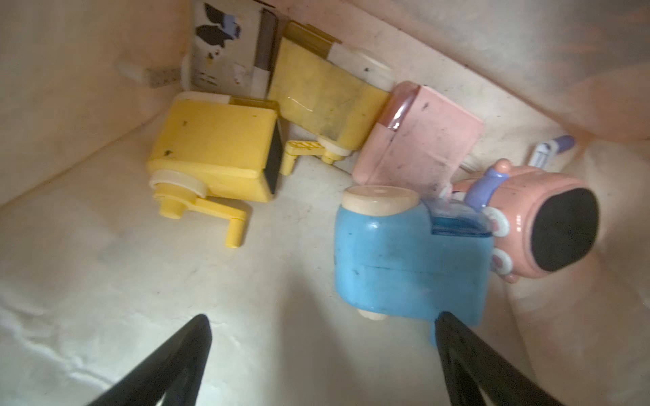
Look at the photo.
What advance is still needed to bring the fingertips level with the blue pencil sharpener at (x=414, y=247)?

3.7 centimeters

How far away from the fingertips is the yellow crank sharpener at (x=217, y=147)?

12.3 centimeters

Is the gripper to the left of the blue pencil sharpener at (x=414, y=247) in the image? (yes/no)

yes

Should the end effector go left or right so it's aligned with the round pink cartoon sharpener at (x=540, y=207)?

right

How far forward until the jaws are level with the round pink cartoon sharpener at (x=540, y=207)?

5.4 centimeters

